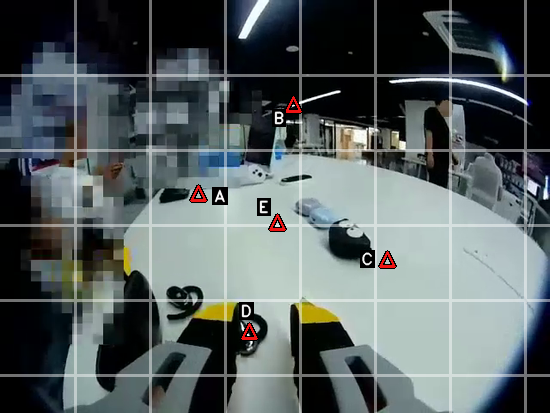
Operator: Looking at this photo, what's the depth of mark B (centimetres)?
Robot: Approximately 499 cm
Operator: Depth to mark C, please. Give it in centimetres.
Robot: Approximately 20 cm
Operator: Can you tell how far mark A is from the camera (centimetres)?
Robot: Approximately 54 cm
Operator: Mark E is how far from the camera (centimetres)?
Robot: Approximately 32 cm
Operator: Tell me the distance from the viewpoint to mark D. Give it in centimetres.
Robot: Approximately 13 cm
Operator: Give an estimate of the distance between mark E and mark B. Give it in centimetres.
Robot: Approximately 597 cm
